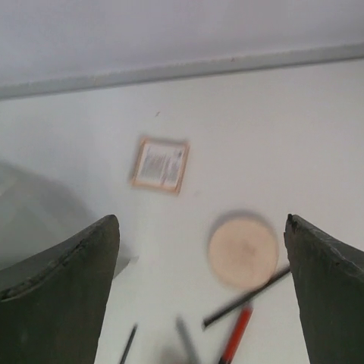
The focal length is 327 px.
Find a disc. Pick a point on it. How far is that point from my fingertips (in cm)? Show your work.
Where the fingertips would meet: at (201, 221), depth ≈ 14.9 cm
Disc: at (244, 250), depth ≈ 40.5 cm
Forward = object depth - fingertip depth = 40.5 - 14.9 = 25.6 cm
Right of the fingertips ≈ 5.1 cm
Down from the fingertips ≈ 6.6 cm
Straight-line distance = √(forward² + right² + down²) = √(25.6² + 5.1² + 6.6²) = 26.9 cm
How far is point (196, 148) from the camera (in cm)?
46.0
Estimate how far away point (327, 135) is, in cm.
43.6
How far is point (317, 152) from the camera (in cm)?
43.3
